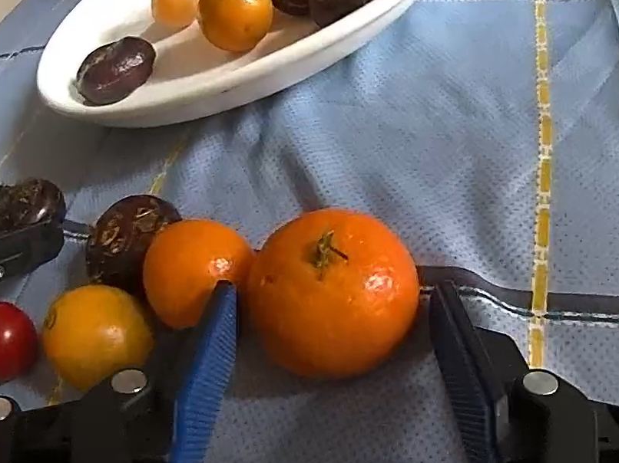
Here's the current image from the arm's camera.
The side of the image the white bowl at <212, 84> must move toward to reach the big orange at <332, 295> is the right.
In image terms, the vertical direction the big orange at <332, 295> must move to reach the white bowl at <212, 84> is up.
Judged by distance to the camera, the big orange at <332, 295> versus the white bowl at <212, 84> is closer.
